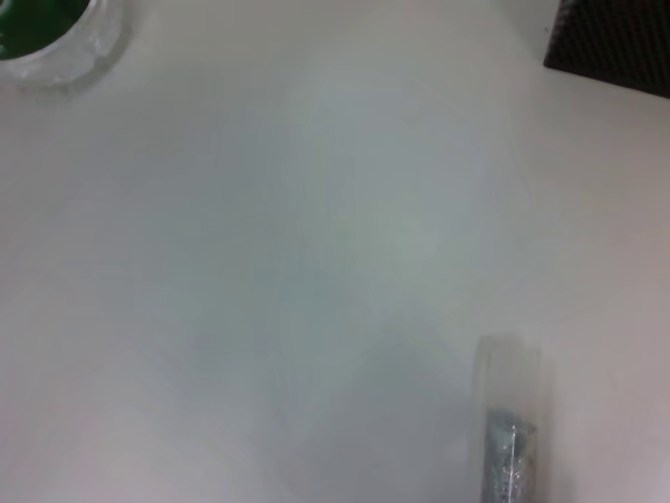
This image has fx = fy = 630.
Estimate the distance from the camera to the spot at [549, 195].
Answer: 205 mm
Say the depth of the spot at [500, 230].
Answer: 204 mm
Any pen holder in view?
Answer: yep
